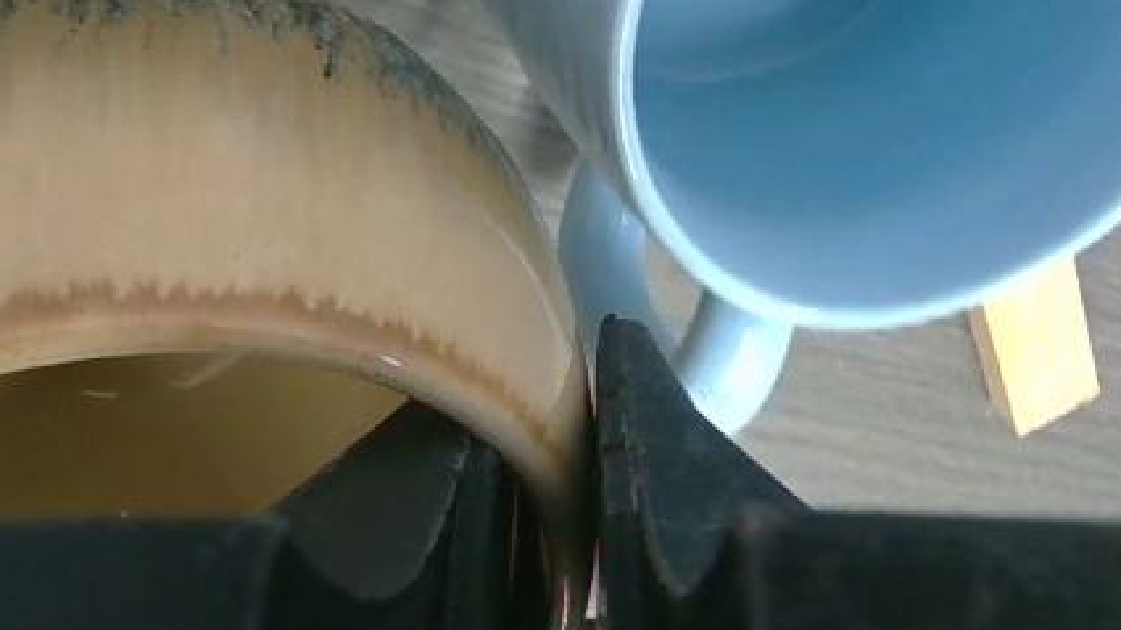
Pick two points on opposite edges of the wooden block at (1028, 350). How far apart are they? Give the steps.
Actual size ≈ 2.8 cm
Opposite edges: (983, 363), (1087, 335)
Apparent size = √((1087 - 983)² + (363 - 335)²) = 108 px
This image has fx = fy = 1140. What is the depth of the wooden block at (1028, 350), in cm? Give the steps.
Distance = focal length · actual size / apparent size = 1140 · 2.8 / 108 = 29.6 cm
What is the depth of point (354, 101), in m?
0.105
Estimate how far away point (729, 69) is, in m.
0.218
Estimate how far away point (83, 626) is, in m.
0.032
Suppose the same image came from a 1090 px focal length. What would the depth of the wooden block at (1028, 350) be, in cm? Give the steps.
Distance = focal length · actual size / apparent size = 1090 · 2.8 / 108 = 28.3 cm
